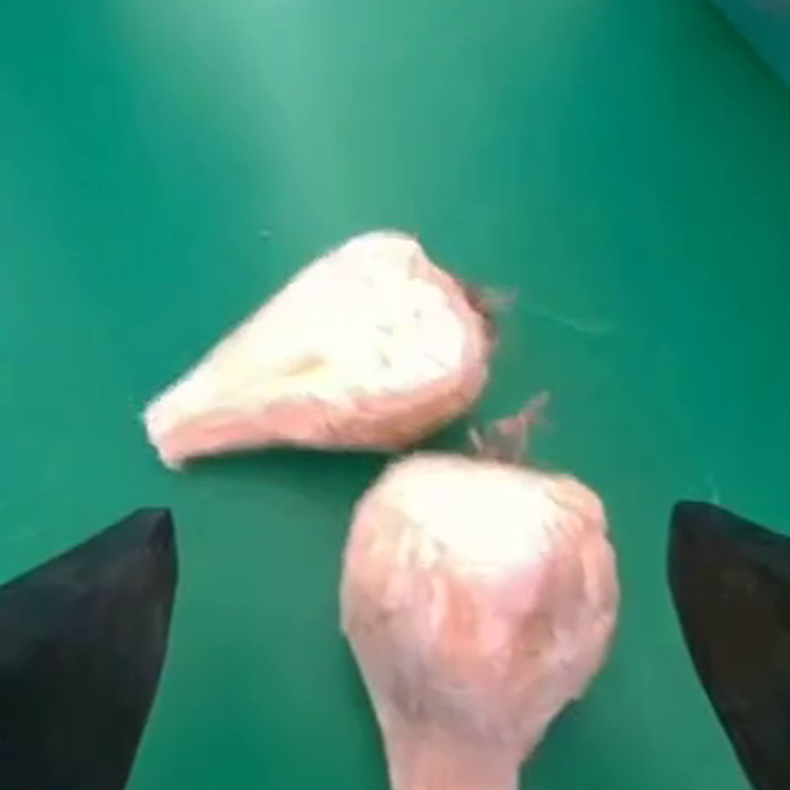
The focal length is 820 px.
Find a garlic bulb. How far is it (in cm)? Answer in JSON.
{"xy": [352, 364], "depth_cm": 14.8}
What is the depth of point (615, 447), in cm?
17.1
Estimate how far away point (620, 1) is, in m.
0.224
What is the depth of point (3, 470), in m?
0.169
